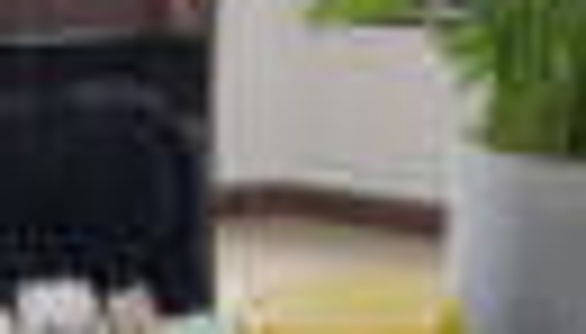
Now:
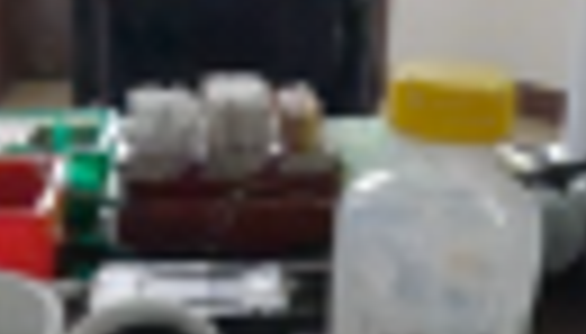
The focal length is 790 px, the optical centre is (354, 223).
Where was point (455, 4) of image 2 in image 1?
[282, 116]
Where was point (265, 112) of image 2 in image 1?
out of view
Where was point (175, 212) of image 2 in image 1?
out of view
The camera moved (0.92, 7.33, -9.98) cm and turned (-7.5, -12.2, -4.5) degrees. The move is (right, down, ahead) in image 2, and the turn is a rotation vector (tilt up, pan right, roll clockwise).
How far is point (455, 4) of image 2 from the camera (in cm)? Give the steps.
Same point in image 1: (282, 116)
Lens distortion: too large to triangulate
Depth ≈ 342.5 cm
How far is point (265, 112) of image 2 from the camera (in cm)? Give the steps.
Same point in image 1: out of view, so can't triangulate
Depth ≈ 52.3 cm
